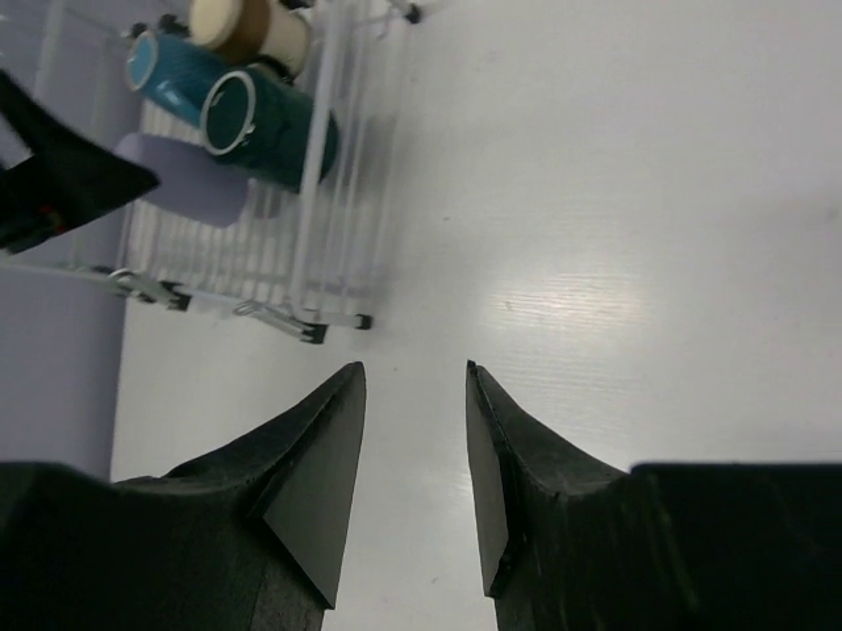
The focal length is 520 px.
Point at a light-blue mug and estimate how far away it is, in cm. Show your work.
Position in the image: (171, 71)
Edge pixels: (157, 102), (188, 42)
Apparent span = √((188 − 157)² + (102 − 42)²) = 68 px
Physical span ≈ 6.4 cm
Depth = focal length × physical span / apparent span = 520 × 6.4 / 68 = 48.9 cm
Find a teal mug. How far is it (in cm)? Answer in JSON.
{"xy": [255, 117], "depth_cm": 39.7}
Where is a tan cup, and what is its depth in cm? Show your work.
Position in the image: (241, 29)
Edge pixels: (190, 20), (309, 42)
Apparent span = √((309 − 190)² + (42 − 20)²) = 121 px
Physical span ≈ 10.4 cm
Depth = focal length × physical span / apparent span = 520 × 10.4 / 121 = 44.7 cm
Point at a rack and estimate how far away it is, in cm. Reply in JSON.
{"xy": [294, 268], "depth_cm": 41.4}
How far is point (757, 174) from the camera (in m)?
0.321
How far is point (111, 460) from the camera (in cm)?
76.1
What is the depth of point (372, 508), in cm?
46.8
